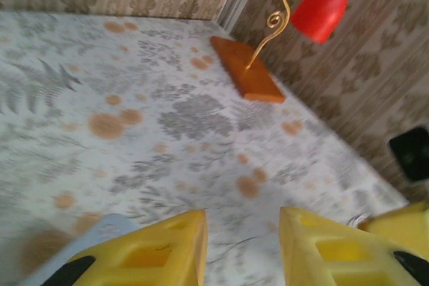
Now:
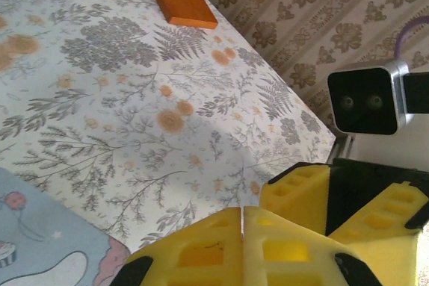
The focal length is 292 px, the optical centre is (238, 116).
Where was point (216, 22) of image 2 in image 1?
[283, 97]
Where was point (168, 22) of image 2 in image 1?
[242, 97]
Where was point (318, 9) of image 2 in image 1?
[383, 82]
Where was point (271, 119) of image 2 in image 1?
[342, 189]
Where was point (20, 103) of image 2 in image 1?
[127, 164]
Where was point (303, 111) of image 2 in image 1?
[374, 183]
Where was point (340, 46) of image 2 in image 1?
[409, 117]
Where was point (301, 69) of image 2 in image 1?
[369, 139]
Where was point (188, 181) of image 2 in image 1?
[266, 248]
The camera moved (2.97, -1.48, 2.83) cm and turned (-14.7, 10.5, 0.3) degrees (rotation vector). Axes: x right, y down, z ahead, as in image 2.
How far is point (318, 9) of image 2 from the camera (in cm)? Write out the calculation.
Match in image 1: (383, 82)
Lens distortion: small
Without the rotation = (383, 82) rotated by (14.7, -10.5, -0.3) degrees = (327, 7)
Disparity in x = 327 - 318 = 9 px, too small to triangulate
Depth by eye ≈ 64.3 cm
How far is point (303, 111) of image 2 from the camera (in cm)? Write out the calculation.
Match in image 1: (374, 183)
Lens distortion: small
Without the rotation = (374, 183) rotated by (14.7, -10.5, -0.3) degrees = (311, 104)
Disparity in x = 311 - 303 = 8 px, too small to triangulate
Depth by eye ≈ 66.6 cm
